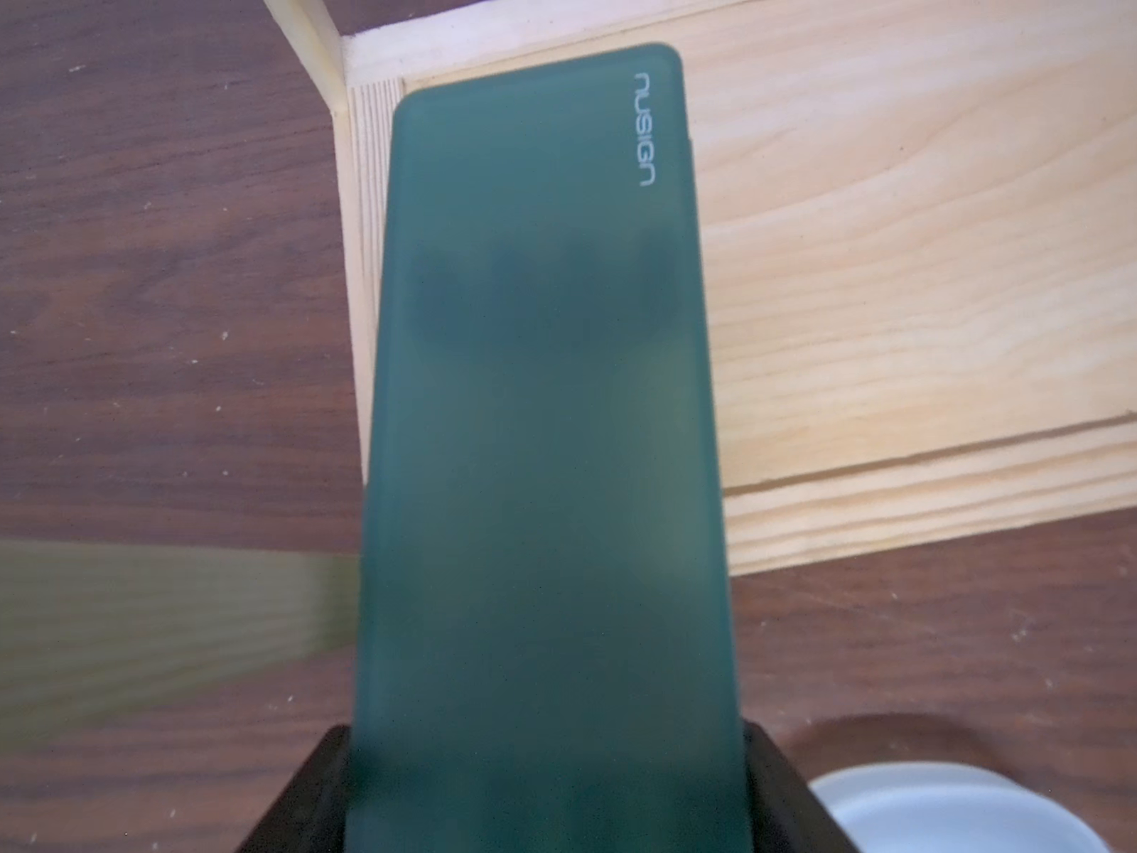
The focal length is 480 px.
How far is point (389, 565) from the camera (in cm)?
8.7
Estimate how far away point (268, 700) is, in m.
0.151
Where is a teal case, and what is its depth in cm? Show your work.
Location: (605, 487)
Edges: (371, 449), (715, 449)
Apparent size = 715 − 371 = 344 px
Physical size ≈ 6.6 cm
Depth = focal length × physical size / apparent size = 480 × 6.6 / 344 = 9.2 cm
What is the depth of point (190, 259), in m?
0.179
